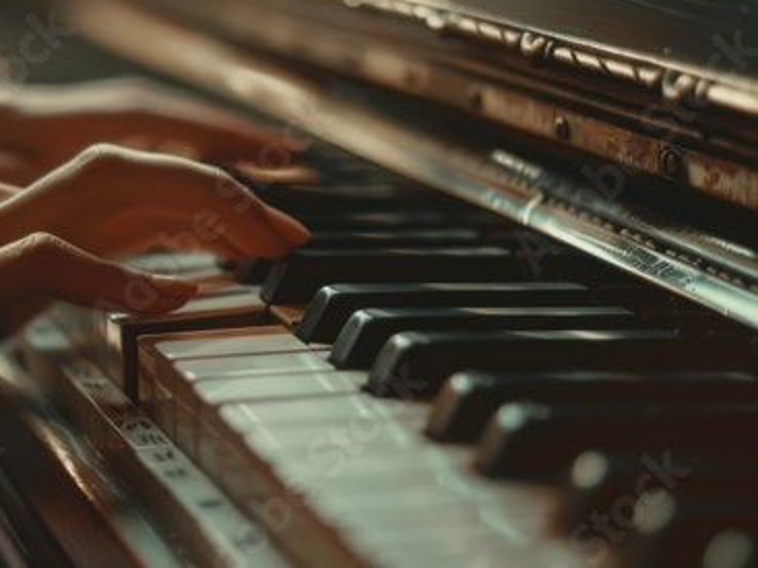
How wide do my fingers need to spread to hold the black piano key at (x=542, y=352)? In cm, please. Approximately 0.8cm.
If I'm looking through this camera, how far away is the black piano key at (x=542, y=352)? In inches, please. It's about 16.6in away.
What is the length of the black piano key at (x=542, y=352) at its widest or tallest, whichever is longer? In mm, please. Around 85mm long.
